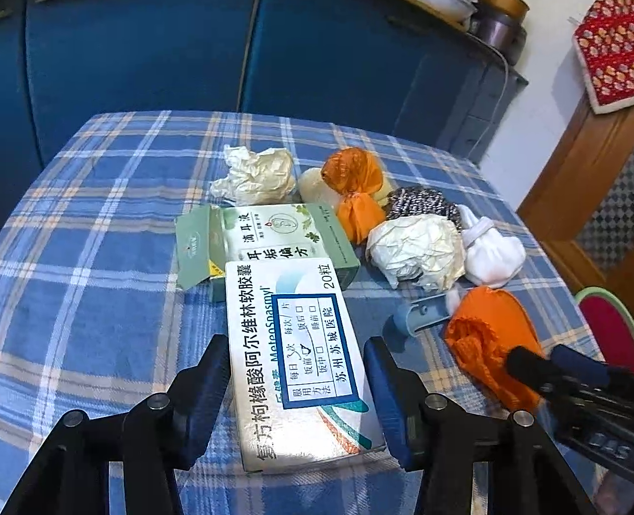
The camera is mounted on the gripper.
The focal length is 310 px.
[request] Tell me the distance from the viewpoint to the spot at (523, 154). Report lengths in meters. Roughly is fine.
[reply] 1.13m
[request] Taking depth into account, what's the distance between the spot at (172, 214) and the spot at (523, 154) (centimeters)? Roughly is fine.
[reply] 148cm
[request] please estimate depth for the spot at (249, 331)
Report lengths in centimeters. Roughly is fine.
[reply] 11cm
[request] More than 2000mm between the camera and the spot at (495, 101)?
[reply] no
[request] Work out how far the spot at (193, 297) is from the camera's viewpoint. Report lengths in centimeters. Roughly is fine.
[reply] 16cm
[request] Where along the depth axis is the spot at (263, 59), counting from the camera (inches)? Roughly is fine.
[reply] 18in
